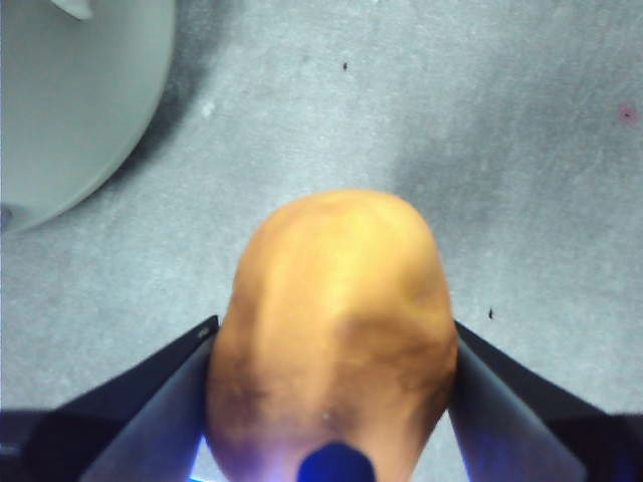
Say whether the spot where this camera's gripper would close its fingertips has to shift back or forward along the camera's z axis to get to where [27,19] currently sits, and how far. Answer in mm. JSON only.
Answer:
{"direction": "forward", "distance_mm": 26}

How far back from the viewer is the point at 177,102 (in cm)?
27.9

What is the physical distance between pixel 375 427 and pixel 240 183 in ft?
0.683

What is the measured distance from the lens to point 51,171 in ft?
0.704

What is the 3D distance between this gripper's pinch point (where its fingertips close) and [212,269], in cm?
15.6

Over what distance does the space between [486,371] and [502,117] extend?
19.8 centimetres

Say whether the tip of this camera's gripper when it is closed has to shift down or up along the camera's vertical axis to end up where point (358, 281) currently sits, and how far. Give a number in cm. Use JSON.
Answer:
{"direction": "up", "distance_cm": 1.8}

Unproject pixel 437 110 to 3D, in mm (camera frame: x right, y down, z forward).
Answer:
(62, -74, 262)

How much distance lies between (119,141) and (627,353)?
29.4 cm

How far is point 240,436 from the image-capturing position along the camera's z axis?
0.091 m

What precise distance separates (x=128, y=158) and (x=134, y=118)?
4.9 centimetres

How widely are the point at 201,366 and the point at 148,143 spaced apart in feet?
0.689

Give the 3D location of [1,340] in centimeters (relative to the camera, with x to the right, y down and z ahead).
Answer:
(-20.6, 6.4, 28.4)

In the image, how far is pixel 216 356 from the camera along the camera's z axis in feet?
0.348

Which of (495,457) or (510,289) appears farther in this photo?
(510,289)

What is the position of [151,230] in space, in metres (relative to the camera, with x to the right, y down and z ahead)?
(-0.109, -0.006, 0.277)

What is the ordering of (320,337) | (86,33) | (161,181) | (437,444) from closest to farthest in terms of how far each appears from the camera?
(320,337) → (86,33) → (437,444) → (161,181)

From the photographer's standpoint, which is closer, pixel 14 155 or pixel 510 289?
pixel 14 155

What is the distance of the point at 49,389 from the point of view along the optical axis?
280 millimetres

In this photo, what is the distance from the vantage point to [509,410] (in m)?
0.088

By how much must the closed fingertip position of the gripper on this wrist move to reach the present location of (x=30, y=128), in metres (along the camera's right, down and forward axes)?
(-0.123, -0.072, 0.053)

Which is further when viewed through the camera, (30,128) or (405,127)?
(405,127)

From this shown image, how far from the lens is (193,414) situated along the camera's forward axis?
0.345ft

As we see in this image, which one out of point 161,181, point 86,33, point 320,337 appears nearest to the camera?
point 320,337

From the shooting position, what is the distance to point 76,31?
18.1 cm

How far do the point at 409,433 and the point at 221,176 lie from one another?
0.214m

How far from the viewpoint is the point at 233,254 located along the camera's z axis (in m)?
0.271
